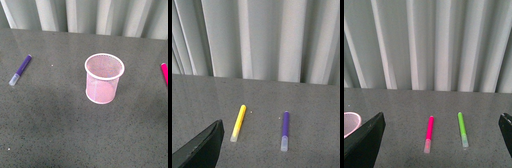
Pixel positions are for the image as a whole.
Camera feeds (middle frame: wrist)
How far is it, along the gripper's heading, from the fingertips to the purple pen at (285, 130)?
24.6 cm

